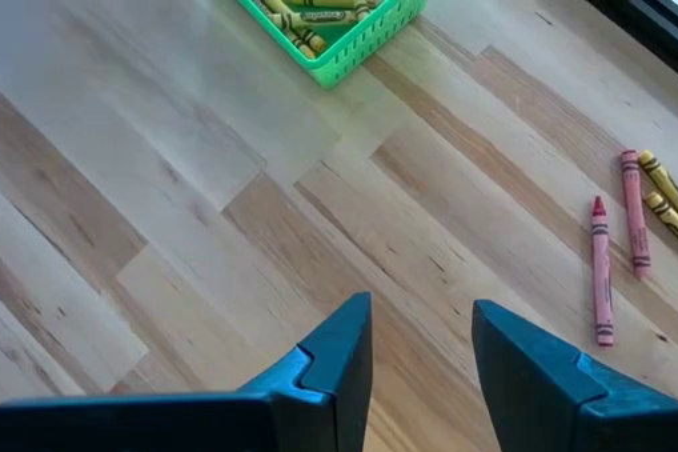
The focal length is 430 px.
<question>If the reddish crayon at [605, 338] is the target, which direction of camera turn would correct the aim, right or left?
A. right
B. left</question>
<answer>A</answer>
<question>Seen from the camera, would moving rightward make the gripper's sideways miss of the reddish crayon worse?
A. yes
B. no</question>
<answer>B</answer>
